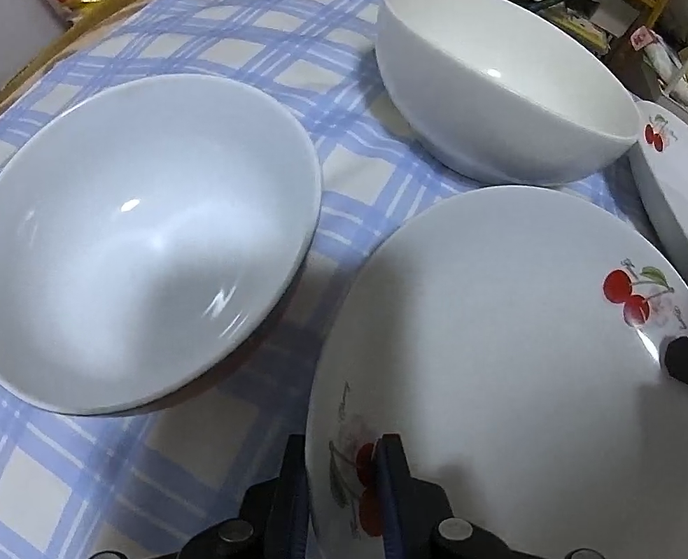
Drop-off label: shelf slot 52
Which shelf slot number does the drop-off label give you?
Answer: The label gives shelf slot 52.
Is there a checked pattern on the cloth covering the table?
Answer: Yes, the tablecloth has a checked pattern.
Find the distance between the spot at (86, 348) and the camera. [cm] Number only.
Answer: 13.5
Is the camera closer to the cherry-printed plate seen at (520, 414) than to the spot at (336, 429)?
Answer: No
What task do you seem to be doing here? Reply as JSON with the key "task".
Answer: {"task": "handling dishes on a table"}
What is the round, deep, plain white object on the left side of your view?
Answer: It is a bowl.
